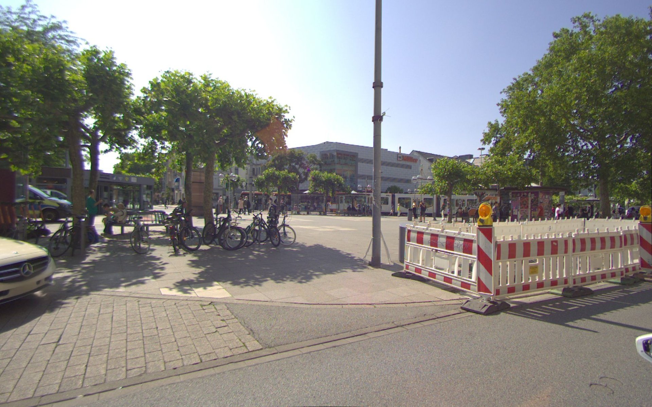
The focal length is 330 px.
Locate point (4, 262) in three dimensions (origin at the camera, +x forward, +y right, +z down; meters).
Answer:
(4.45, -4.31, 0.73)

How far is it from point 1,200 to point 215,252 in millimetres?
7570

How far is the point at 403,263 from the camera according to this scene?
7209mm

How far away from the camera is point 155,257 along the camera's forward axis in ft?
27.1

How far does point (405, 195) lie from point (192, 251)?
47.6 metres

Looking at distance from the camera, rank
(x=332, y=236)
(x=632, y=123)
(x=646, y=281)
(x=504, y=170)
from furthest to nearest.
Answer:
(x=632, y=123) > (x=504, y=170) > (x=332, y=236) > (x=646, y=281)

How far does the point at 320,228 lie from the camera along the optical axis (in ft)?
53.2

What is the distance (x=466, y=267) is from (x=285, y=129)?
8.11 m

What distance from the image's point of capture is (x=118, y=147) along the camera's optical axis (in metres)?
15.8

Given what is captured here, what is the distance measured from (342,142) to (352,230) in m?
62.3

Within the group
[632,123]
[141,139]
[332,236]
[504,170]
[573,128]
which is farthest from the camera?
[573,128]

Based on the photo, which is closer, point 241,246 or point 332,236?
point 241,246

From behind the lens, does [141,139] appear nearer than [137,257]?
No

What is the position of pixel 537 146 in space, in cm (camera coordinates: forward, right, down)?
(2691, 1685, -465)

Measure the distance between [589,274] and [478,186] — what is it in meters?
22.2

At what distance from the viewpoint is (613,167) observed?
26.5 meters

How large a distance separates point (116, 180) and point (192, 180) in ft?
28.9

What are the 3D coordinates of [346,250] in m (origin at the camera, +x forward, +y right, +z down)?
(10.09, 0.55, 1.31)

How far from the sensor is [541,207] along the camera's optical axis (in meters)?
25.0

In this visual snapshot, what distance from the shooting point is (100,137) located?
14885mm

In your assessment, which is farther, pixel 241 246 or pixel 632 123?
pixel 632 123

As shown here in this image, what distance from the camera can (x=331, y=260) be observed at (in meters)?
8.43

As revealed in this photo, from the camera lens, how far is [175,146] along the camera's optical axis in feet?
57.8
